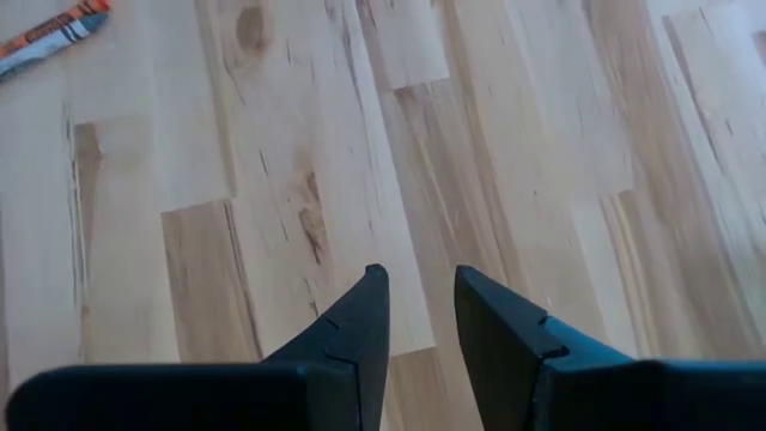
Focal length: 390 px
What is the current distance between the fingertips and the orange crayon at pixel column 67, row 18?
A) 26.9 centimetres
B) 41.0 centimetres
A) 26.9 centimetres

